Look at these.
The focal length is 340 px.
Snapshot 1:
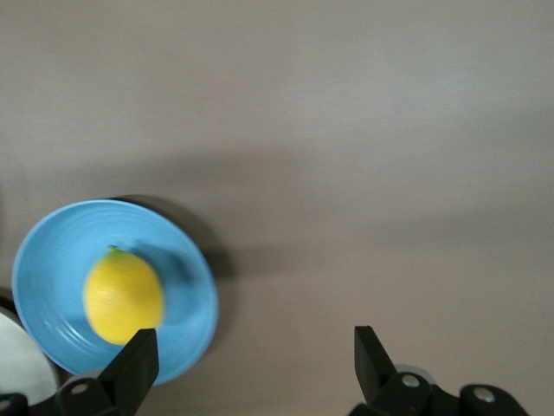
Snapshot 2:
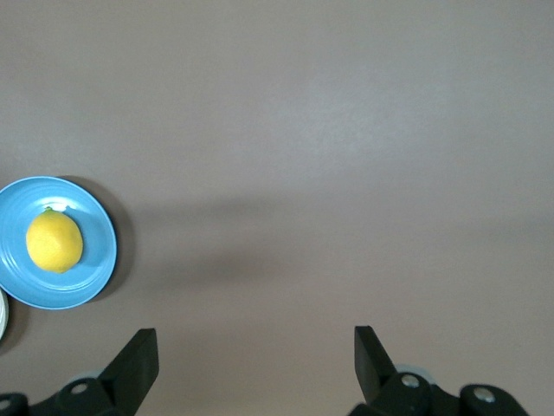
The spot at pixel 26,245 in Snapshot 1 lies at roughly 318 millimetres from the camera.
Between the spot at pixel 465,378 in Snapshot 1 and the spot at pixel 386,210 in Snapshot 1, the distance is 207 millimetres.
